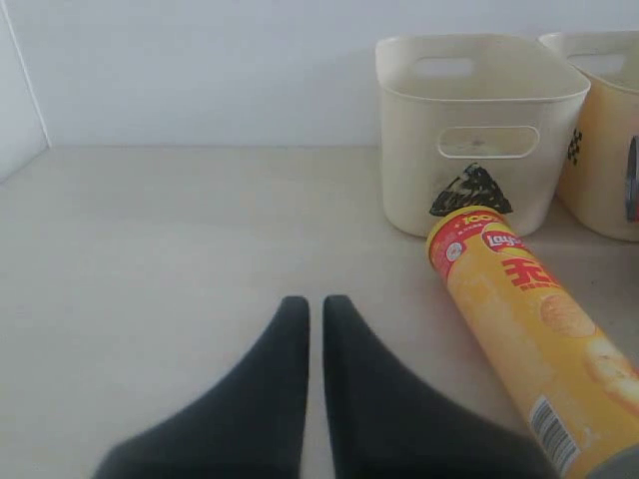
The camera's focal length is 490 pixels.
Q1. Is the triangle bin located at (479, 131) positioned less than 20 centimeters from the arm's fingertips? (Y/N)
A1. N

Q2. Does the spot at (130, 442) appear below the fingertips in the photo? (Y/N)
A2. Y

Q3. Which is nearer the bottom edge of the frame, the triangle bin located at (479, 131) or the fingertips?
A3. the fingertips

